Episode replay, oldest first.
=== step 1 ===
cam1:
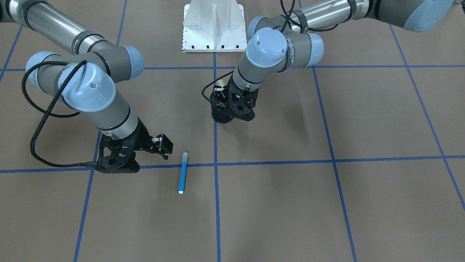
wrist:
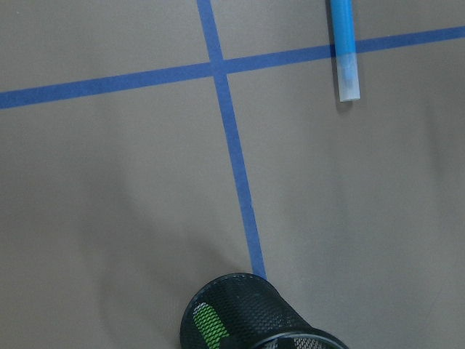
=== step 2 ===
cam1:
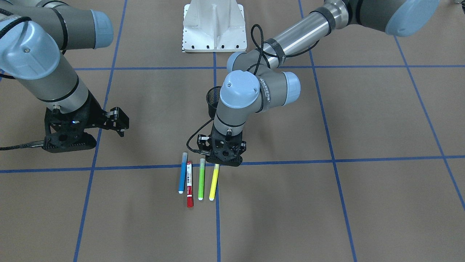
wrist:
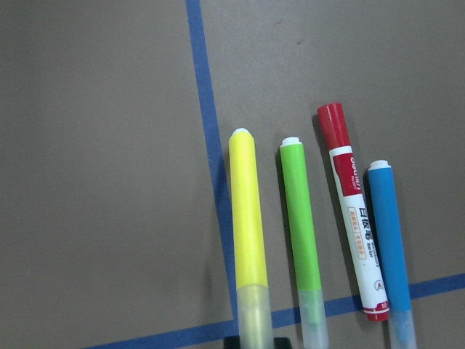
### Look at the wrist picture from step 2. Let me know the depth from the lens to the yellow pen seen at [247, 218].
About 171 mm.

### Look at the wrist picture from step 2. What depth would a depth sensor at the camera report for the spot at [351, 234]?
About 220 mm.

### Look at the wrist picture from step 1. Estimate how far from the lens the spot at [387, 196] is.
About 286 mm.

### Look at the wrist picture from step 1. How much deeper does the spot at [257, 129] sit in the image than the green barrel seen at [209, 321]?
About 37 mm.

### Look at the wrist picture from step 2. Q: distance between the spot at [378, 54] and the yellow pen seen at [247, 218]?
About 177 mm.

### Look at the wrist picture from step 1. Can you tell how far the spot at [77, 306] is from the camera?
About 224 mm.

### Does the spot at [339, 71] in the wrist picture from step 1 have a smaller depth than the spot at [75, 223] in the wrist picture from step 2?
No.

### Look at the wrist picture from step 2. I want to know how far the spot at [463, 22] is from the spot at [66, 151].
About 320 mm.

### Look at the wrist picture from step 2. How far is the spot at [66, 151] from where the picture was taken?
About 210 mm.

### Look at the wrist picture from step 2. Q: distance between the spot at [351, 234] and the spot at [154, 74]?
About 168 mm.

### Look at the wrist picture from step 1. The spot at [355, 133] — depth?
About 275 mm.

